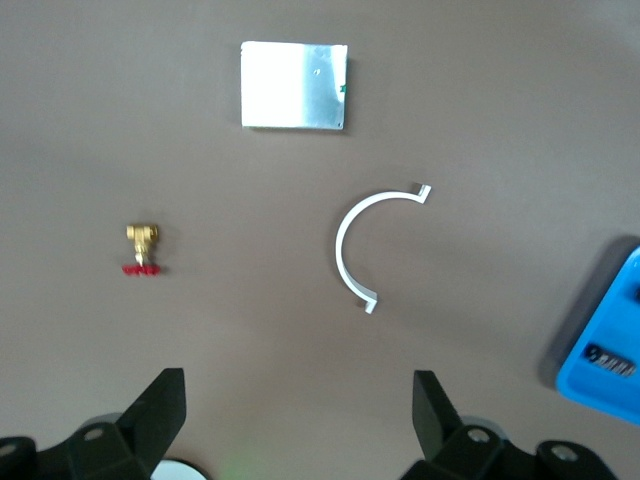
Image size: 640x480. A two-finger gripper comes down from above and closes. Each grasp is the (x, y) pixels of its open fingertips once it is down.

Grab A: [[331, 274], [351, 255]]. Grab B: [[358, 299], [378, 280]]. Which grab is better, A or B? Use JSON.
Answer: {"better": "A", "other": "off_balance"}

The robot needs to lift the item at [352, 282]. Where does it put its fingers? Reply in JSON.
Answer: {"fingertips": [[332, 223], [351, 231]]}

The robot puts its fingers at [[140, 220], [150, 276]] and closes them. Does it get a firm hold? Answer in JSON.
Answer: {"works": true}

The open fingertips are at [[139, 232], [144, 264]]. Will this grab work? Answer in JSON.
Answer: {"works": false, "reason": "too_narrow"}

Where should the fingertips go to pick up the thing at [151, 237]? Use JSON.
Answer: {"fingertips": [[133, 248], [160, 249]]}

